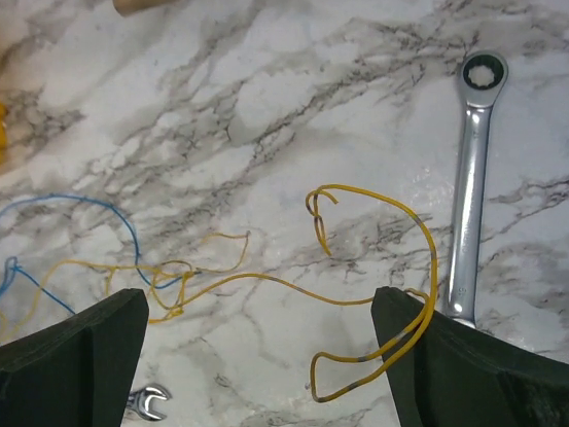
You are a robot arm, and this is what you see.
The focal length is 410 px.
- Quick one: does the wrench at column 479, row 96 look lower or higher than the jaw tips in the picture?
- higher
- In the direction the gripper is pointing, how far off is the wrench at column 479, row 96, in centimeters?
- 17.7 cm
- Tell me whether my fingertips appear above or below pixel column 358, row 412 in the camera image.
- above
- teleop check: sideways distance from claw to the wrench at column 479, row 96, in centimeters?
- 15.0 cm to the right
